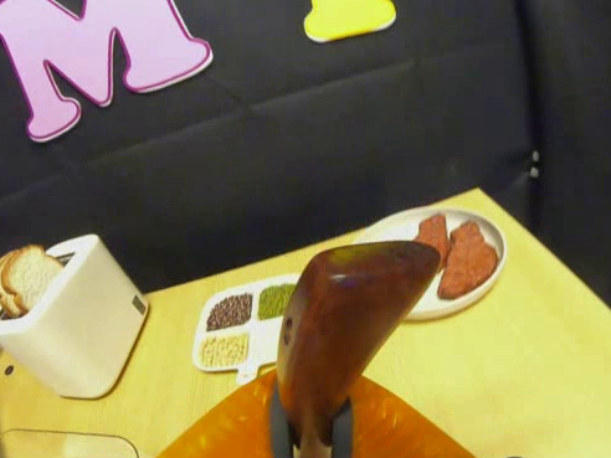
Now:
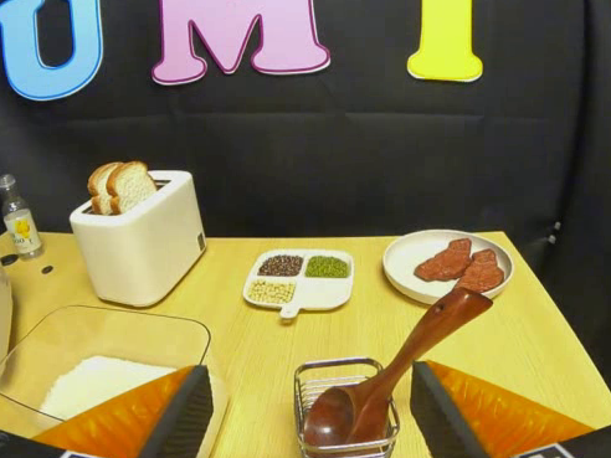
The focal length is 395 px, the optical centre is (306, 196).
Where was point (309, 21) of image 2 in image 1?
[174, 17]
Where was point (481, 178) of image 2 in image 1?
[435, 135]
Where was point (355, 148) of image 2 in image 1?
[276, 144]
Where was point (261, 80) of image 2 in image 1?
[143, 100]
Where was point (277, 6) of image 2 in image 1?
[131, 13]
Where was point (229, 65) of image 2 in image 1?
[102, 95]
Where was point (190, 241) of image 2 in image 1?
[124, 310]
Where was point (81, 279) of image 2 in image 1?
[34, 379]
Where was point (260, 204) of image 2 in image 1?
[197, 231]
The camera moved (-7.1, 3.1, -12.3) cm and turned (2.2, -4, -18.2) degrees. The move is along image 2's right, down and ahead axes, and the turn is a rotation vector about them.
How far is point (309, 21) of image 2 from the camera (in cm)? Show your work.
In image 1: (174, 17)
Lens distortion: too large to triangulate
Depth by eye: about 65.6 cm
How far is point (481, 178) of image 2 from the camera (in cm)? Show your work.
In image 1: (435, 135)
Lens distortion: too large to triangulate
Depth by eye: about 78.3 cm
